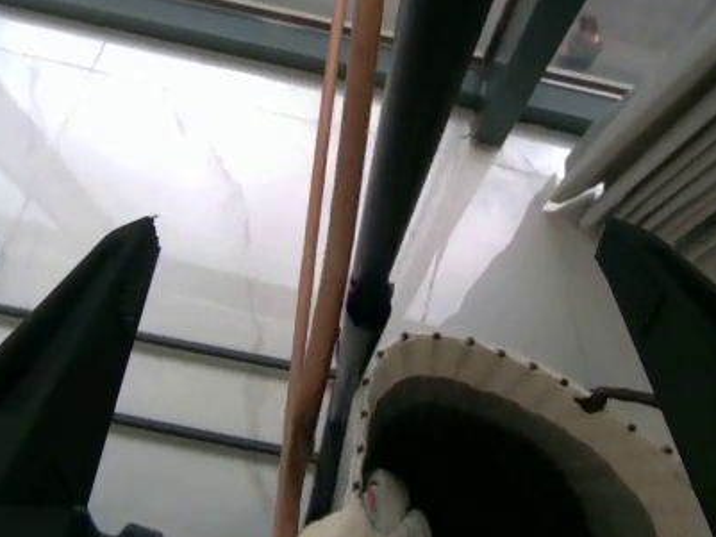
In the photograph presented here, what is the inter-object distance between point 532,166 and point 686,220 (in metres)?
0.307

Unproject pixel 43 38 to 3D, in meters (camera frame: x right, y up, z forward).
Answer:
(-0.691, 0.508, 1.223)

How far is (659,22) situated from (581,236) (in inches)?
16.36

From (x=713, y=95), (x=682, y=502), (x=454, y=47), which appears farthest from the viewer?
(x=713, y=95)

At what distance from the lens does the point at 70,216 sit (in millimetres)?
1111

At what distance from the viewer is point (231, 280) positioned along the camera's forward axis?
1.103 m

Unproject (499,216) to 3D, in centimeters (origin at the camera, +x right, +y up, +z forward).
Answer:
(28.9, 10.6, 119.2)

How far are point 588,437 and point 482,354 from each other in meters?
0.187

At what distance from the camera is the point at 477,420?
0.879m

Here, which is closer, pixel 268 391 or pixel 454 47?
pixel 454 47

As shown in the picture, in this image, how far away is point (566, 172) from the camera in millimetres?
1207

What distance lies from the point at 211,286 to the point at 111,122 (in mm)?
422

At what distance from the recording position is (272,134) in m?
1.201

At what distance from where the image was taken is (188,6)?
121.7 centimetres

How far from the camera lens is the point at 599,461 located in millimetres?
748

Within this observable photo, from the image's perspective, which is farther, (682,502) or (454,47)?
(682,502)

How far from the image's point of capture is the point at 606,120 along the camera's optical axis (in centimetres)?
104.7

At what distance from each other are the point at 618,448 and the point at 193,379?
2.287 ft

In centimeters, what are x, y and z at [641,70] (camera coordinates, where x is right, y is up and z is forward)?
(56.4, 39.4, 115.2)

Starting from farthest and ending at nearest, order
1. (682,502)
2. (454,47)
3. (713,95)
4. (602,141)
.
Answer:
(602,141) → (713,95) → (682,502) → (454,47)

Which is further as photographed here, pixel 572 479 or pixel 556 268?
pixel 556 268

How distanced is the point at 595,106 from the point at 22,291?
120.4 centimetres

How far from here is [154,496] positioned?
98.1 centimetres
